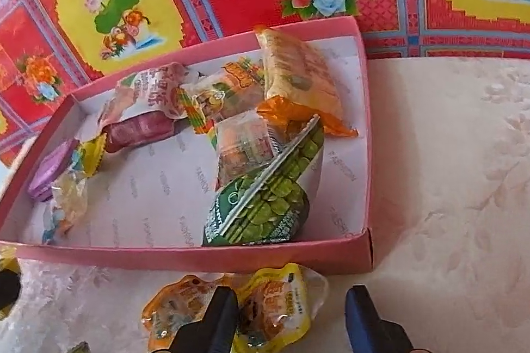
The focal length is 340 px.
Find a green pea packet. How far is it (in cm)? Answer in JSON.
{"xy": [265, 198], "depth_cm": 11.1}
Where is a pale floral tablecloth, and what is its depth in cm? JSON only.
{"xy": [510, 225], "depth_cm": 12.5}
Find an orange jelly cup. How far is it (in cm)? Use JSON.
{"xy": [175, 312], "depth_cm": 12.5}
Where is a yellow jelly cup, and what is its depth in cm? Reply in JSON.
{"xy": [273, 312], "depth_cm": 11.0}
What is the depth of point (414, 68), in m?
0.202
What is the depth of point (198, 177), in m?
0.187
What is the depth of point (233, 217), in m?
0.108
